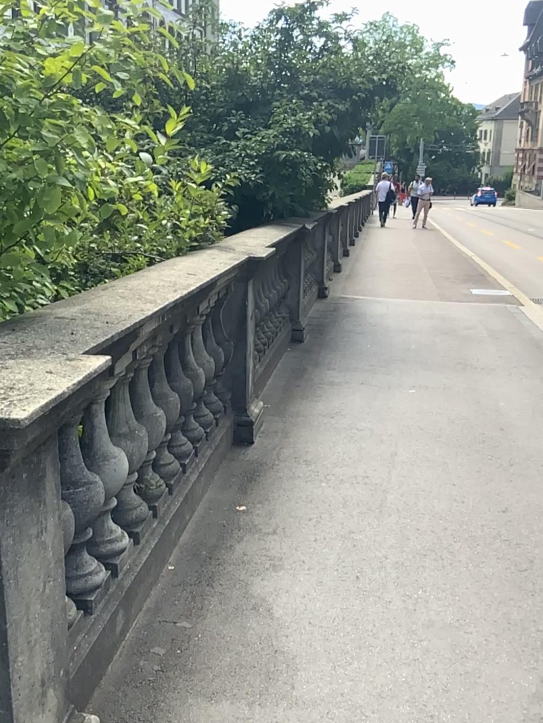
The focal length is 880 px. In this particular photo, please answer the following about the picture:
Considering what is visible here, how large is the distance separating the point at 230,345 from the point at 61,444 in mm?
2660

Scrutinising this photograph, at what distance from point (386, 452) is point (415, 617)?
1.66 metres

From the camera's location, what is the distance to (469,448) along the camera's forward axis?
15.3 feet

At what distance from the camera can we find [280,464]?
4325 mm

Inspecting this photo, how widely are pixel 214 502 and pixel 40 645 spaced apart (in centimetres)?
203

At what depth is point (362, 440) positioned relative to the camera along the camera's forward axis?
15.5 feet

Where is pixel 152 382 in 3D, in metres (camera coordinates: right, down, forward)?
(-0.44, 0.08, 3.26)

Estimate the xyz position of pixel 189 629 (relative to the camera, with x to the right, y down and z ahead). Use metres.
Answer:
(-0.26, 0.86, 2.79)

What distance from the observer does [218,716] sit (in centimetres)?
236

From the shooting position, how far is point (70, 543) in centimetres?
218

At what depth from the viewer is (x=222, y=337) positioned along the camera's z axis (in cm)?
448

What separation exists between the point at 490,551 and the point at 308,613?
941 mm

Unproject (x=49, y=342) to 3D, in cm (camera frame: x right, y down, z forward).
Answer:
(-50, -4, 196)

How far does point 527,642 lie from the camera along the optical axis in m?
2.86

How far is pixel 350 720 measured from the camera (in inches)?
93.6

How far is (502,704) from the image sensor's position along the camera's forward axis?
8.22ft
